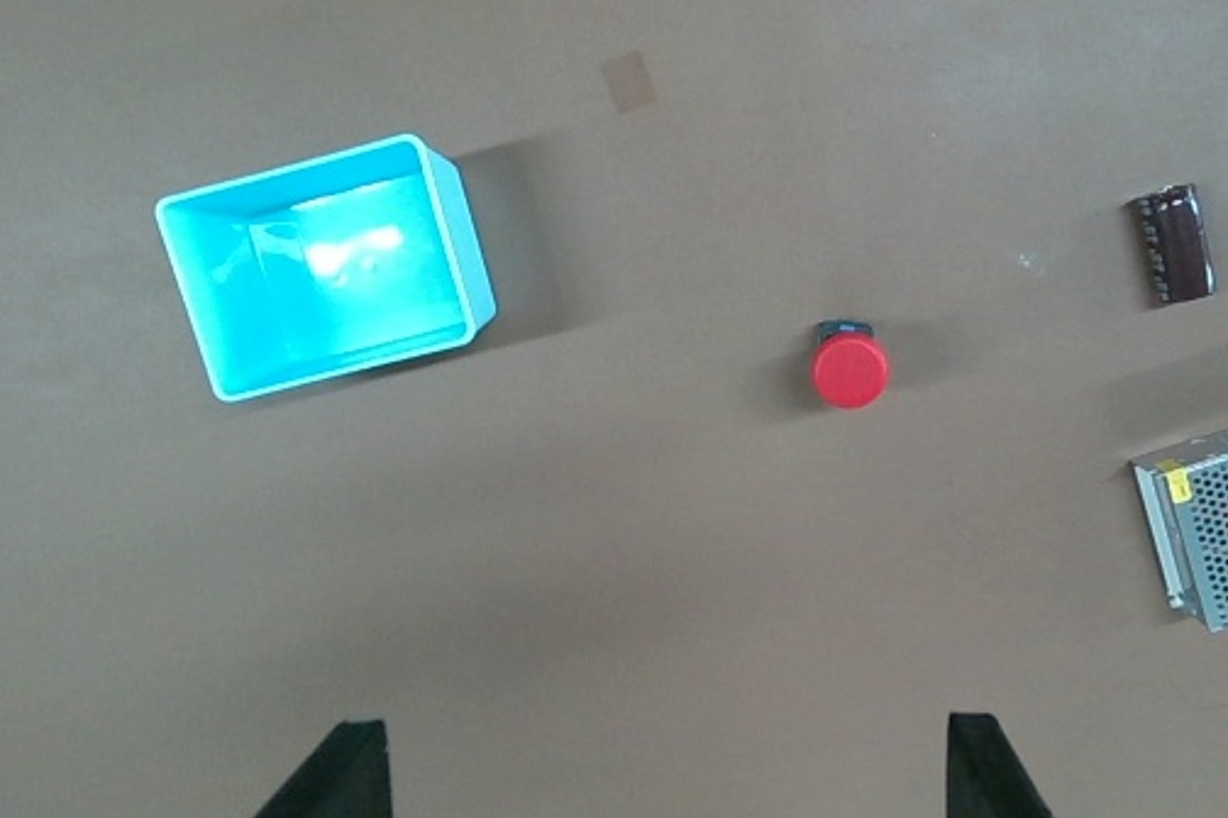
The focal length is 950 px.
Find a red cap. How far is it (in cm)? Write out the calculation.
Position in the image: (853, 360)
Edges: (811, 369), (887, 369)
Size in the image = 887 - 811 = 76 px
Real size: about 3.8 cm
Depth = focal length * real size / size in the image = 950 * 3.8 / 76 = 47.5 cm
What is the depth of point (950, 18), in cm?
51.9
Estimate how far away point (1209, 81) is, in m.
0.52
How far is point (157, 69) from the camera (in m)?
0.54
